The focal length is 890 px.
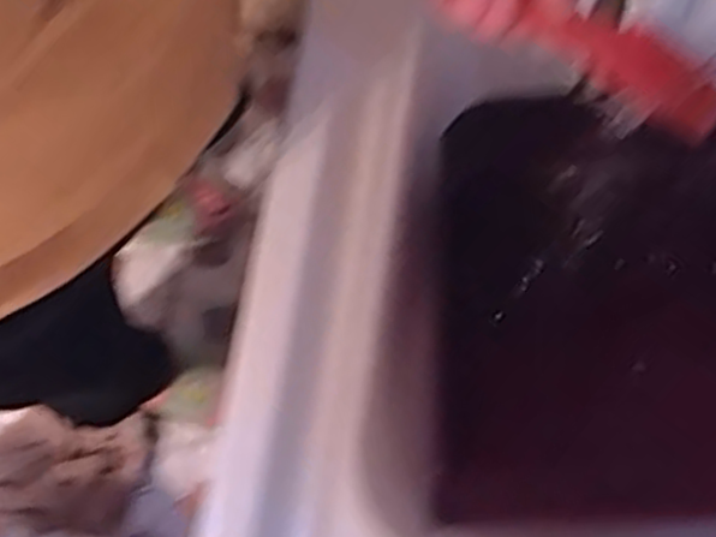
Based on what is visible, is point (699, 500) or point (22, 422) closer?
point (699, 500)

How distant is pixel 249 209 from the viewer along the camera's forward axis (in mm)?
1273

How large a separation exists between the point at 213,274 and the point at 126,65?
3.256 ft

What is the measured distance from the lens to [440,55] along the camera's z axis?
0.684 meters

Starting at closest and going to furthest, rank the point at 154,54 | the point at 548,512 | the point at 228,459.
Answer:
the point at 154,54
the point at 228,459
the point at 548,512

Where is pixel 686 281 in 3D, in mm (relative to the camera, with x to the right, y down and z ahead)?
(198, 7, 562)

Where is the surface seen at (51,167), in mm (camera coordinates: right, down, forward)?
(-108, -36, 305)

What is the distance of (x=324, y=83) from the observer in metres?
0.516

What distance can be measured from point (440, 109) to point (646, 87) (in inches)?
8.42

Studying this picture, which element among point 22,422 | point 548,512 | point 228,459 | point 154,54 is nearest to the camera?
point 154,54

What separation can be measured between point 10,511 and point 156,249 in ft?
1.319

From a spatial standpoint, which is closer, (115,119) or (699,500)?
(115,119)

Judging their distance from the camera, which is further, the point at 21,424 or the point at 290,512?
the point at 21,424

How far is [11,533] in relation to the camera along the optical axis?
1161mm

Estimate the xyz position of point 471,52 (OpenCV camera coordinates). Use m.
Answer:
(0.086, -0.165, 0.679)

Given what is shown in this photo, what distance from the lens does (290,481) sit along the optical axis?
0.492 m

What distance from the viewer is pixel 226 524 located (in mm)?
471

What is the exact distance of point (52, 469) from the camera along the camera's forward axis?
1151mm

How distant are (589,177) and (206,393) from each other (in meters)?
0.748

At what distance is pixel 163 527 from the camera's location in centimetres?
128.3

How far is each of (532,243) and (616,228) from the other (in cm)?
5.2

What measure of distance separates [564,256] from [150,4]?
1.171 ft

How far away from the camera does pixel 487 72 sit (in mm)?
686
